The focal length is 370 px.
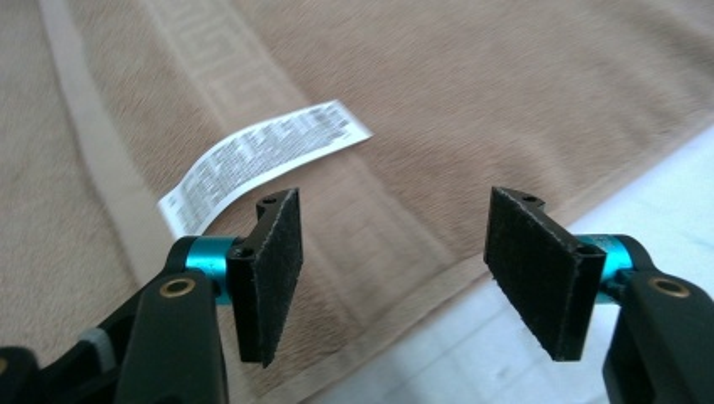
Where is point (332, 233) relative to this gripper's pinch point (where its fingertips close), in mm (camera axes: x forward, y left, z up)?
(37, 19, -6)

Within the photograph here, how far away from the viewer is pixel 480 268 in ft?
0.459

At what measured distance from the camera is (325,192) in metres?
0.158

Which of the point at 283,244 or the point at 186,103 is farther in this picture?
the point at 186,103

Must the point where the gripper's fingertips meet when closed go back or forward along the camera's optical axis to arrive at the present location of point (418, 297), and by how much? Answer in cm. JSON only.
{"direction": "forward", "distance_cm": 2.3}

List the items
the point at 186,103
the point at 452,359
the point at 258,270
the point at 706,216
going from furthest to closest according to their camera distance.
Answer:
the point at 186,103
the point at 706,216
the point at 452,359
the point at 258,270

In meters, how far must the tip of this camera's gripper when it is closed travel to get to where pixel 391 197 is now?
0.045

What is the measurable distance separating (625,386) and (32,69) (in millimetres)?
289

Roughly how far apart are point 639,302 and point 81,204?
7.74 inches

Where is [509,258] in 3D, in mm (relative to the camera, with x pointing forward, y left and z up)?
(91, -38, -14)

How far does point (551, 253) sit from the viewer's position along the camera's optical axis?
0.246 feet

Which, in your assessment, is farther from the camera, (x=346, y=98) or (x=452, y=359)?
(x=346, y=98)

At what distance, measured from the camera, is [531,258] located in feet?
0.270

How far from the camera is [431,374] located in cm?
12.3

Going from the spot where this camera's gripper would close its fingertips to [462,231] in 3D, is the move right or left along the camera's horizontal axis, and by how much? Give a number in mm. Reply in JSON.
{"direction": "right", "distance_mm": 34}

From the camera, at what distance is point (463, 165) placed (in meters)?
0.163

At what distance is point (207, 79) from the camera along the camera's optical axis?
19.5 cm

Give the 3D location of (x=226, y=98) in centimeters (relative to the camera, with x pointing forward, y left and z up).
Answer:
(18.8, 6.7, 5.3)

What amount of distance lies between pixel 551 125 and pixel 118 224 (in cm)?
19.9

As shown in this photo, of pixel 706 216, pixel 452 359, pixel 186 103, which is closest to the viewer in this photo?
pixel 452 359

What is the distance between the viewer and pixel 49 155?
174 mm

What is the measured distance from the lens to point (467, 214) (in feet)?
0.496

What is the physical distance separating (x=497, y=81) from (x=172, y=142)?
0.164m

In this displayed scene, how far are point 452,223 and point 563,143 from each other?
6.8cm

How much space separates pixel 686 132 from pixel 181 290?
216 mm

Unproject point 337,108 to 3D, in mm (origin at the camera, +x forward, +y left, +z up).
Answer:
(180, 9, 46)
